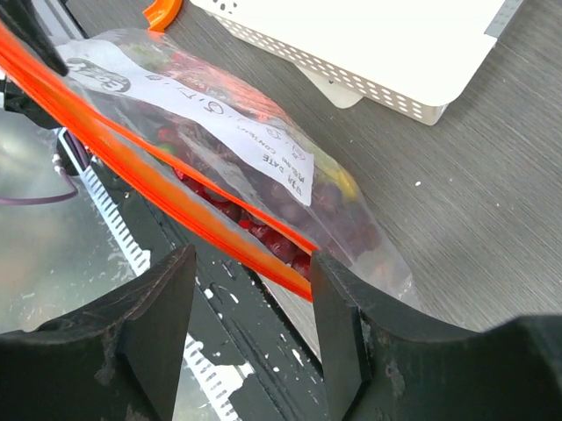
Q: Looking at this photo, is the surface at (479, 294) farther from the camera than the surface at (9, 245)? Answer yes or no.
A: no
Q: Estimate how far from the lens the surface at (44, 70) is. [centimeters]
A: 11.9 cm
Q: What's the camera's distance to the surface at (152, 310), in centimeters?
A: 8.7 cm
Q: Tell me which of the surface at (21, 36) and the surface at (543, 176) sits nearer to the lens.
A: the surface at (21, 36)
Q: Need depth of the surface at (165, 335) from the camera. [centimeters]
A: 10.0 cm
